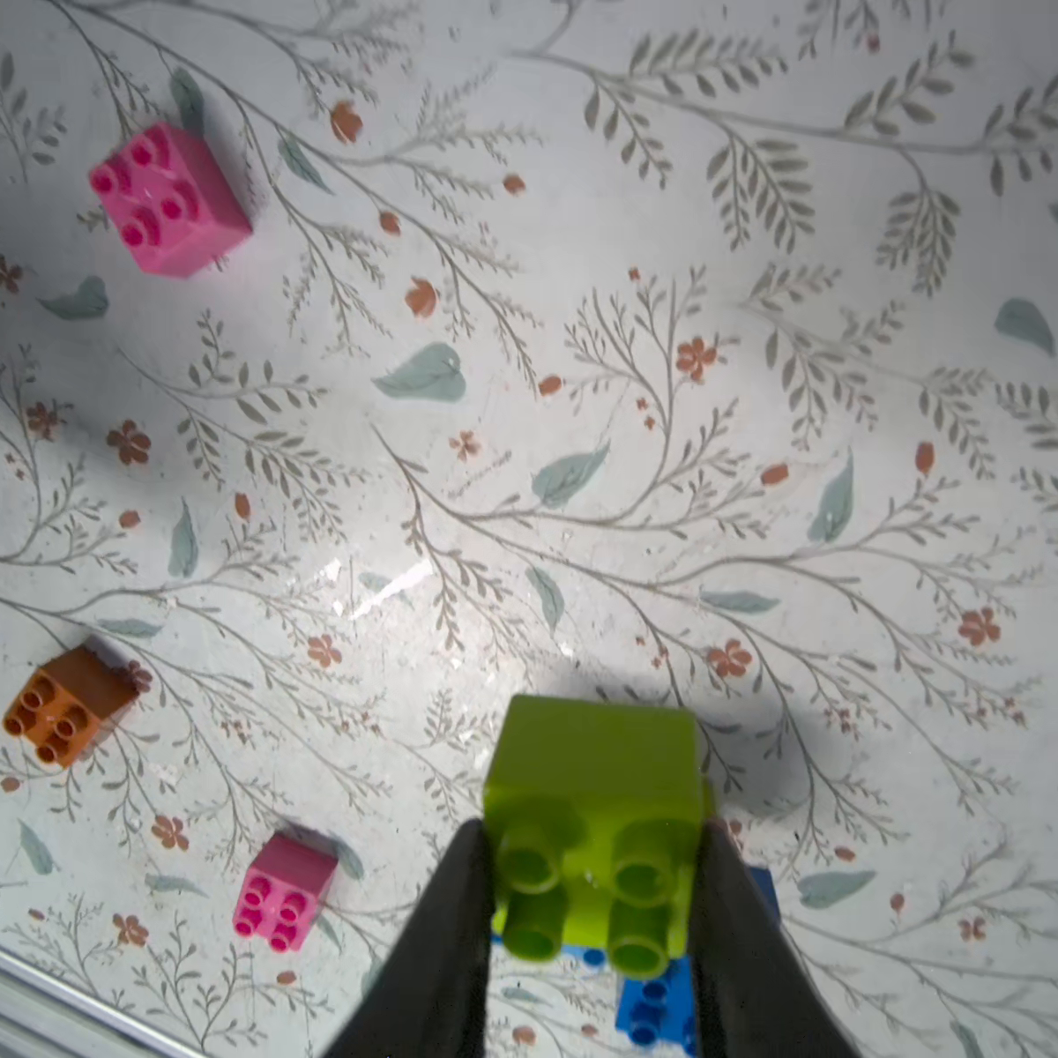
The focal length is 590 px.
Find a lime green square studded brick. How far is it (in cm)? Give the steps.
Position in the image: (598, 795)
Edges: (484, 815), (697, 851)
Span in pixels = √((697 - 484)² + (851 - 815)²) = 216 px
Physical span ≈ 3.1 cm
Distance from the camera = focal length × physical span / span in pixels = 590 × 3.1 / 216 = 8.5 cm
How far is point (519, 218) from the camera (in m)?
0.198
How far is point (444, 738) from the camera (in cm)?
24.8
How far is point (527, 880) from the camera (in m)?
0.083
